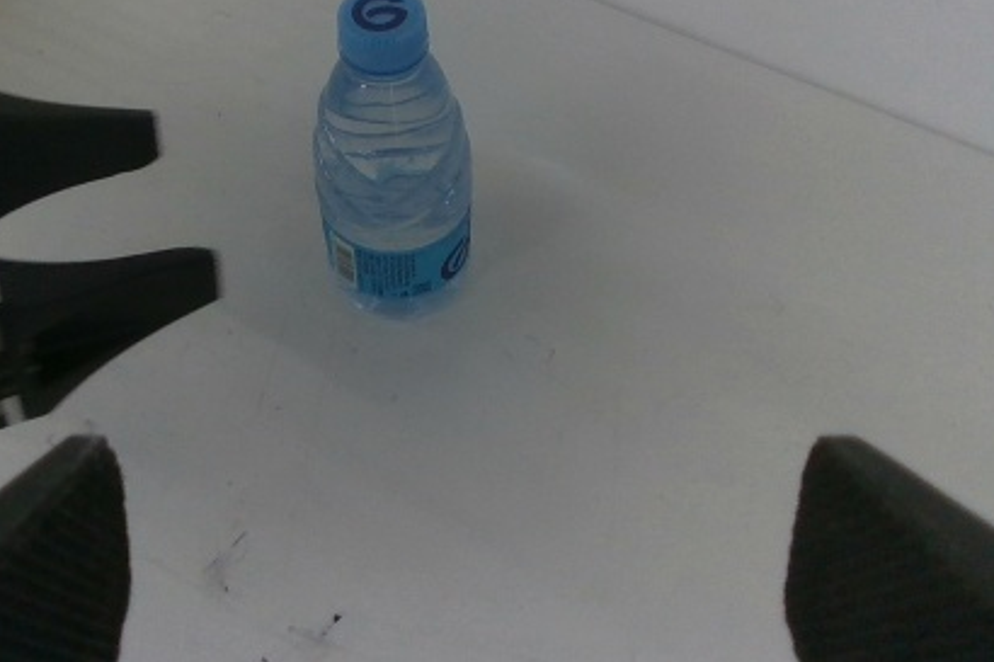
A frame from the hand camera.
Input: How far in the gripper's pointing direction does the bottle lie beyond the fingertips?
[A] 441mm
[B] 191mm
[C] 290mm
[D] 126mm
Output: [C]
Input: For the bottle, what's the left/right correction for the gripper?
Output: Left by 11mm
